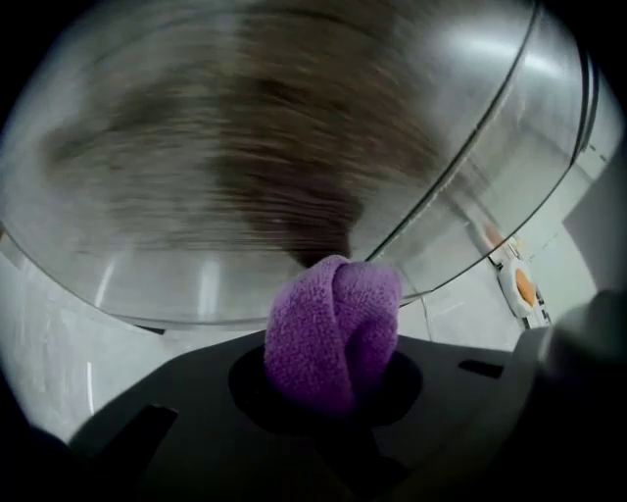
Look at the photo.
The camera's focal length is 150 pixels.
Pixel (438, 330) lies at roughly 531 mm from the camera.
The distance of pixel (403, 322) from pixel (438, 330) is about 251 mm.
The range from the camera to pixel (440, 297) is 665 mm.
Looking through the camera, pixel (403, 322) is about 513 mm away.
